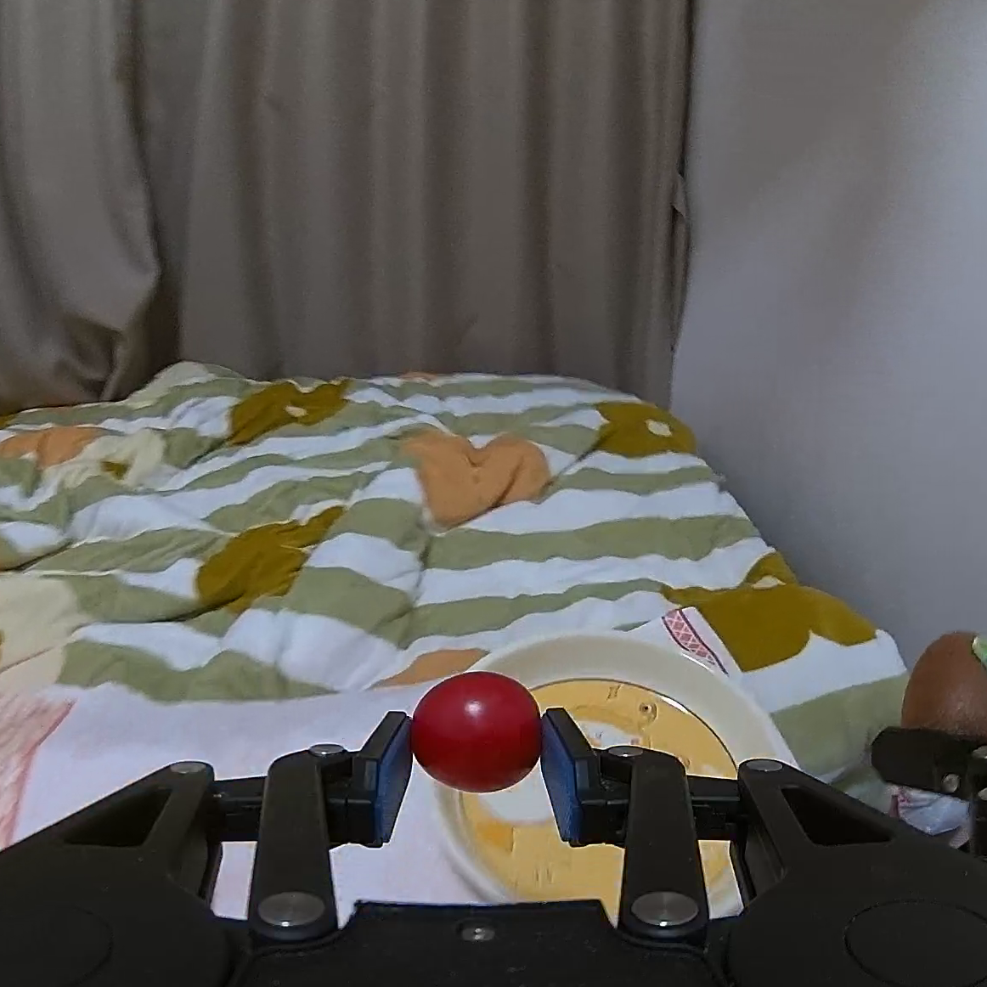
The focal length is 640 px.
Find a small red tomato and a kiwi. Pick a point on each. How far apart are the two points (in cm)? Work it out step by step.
Small red tomato: at (476, 743), depth ≈ 14.3 cm
Kiwi: at (967, 692), depth ≈ 14.9 cm
Difference in the image plane ≈ 14.9 cm
Depth difference = 14.9 - 14.3 = 0.6 cm
Straight-line distance = √(difference in the image plane² + depth difference²) = √(14.9² + 0.6²) = 14.9 cm
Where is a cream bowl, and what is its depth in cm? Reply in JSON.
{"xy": [700, 679], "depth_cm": 37.4}
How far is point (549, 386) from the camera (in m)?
1.261
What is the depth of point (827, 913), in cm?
5.5
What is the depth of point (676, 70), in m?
0.938
